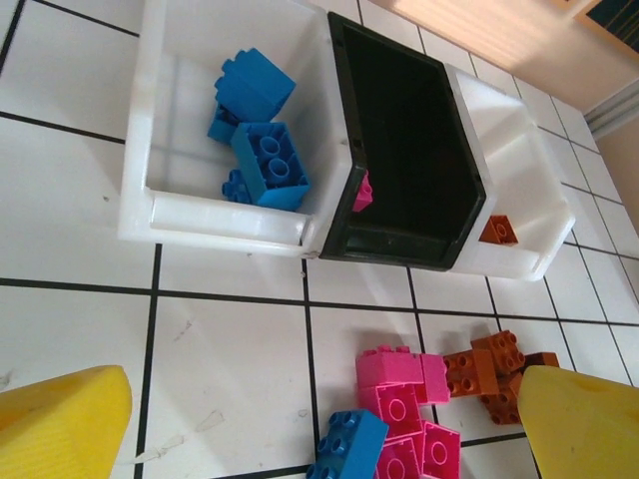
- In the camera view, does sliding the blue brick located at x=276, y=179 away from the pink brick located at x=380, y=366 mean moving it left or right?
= left
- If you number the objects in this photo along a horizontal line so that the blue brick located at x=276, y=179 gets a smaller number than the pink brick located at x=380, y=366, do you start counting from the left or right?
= left
